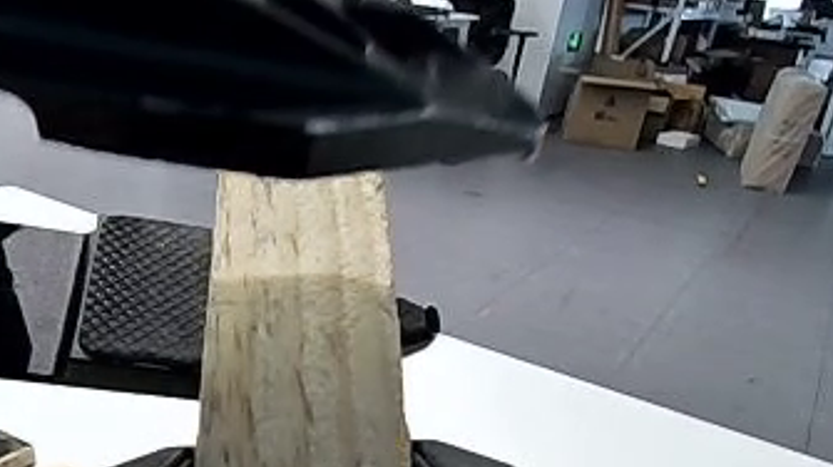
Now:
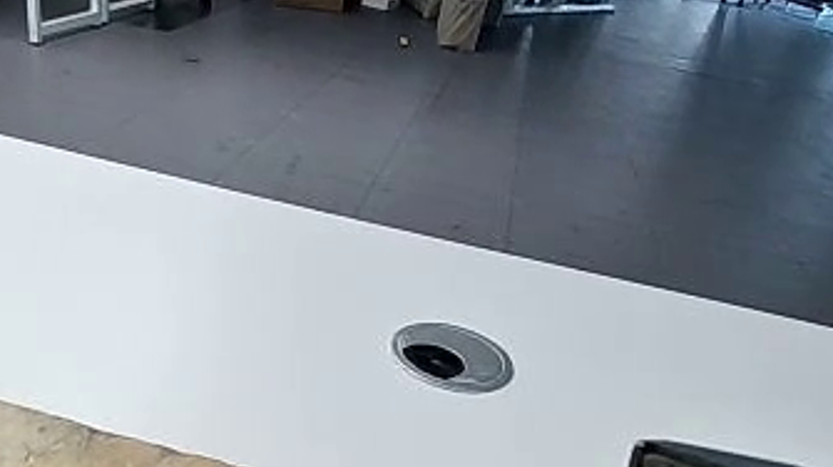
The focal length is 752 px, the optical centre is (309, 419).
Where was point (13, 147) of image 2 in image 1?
hidden
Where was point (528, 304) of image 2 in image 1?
out of view
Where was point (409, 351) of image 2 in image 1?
out of view
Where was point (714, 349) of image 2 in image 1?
out of view
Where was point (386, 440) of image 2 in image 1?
out of view
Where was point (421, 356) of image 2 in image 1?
out of view
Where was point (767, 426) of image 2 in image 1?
out of view
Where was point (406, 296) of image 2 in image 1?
out of view
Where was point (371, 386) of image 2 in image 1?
out of view
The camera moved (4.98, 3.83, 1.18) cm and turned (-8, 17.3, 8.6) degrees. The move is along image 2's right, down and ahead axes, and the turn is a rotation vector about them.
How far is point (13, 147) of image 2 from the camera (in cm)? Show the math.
In image 1: hidden, so can't triangulate
Depth by eye: about 48.7 cm
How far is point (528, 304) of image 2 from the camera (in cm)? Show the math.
In image 1: out of view, so can't triangulate
Depth by eye: about 40.8 cm
